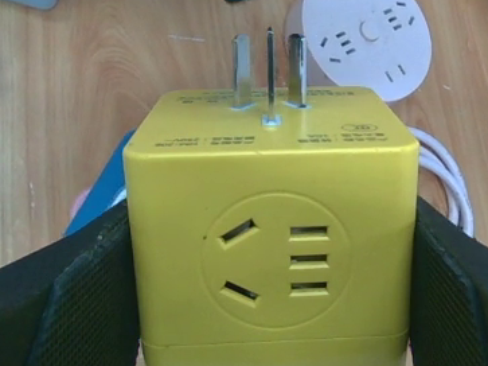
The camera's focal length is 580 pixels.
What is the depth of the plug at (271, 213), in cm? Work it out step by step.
Physical span ≈ 5.6 cm
Endpoints: (131, 221), (414, 206)
Span in the image = √((414 − 131)² + (221 − 206)²) = 283 px
Distance = focal length × physical span ÷ span in the image = 580 × 5.6 ÷ 283 = 11.5 cm
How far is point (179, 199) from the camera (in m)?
0.112
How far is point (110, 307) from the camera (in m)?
0.109
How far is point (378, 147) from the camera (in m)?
0.114
